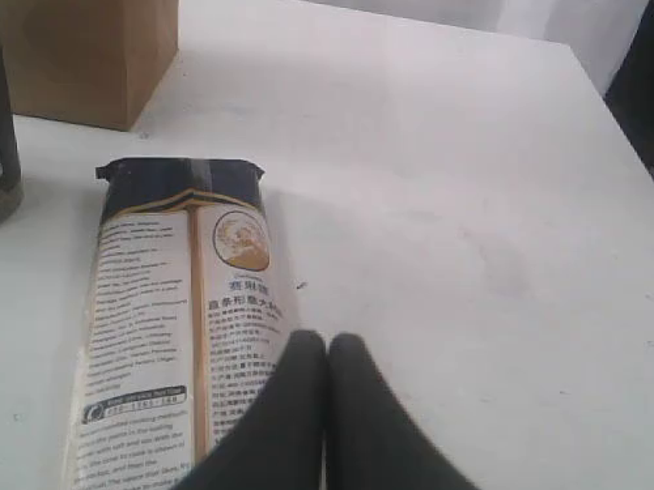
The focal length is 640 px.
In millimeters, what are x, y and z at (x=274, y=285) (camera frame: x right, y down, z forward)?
(-26, 20, 323)

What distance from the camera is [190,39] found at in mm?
573

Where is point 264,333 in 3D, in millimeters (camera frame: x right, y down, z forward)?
(-28, 40, 292)

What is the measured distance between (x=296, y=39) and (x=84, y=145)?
0.266 m

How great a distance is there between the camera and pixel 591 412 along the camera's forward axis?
32.0cm

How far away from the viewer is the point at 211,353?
27.8 cm

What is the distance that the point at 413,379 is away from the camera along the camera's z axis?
31.8cm

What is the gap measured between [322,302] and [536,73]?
414mm

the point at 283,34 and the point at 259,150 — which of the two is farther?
the point at 283,34

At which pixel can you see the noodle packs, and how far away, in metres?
(179, 316), 0.293 metres

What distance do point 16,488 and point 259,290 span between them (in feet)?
0.407

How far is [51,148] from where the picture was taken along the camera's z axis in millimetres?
415

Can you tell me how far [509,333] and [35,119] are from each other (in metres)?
0.337

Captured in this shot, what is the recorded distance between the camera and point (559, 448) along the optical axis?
11.84 inches

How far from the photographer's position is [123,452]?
0.246m

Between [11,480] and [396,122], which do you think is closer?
[11,480]

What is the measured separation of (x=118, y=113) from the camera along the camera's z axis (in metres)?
0.433

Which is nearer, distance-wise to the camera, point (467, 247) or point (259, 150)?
point (467, 247)
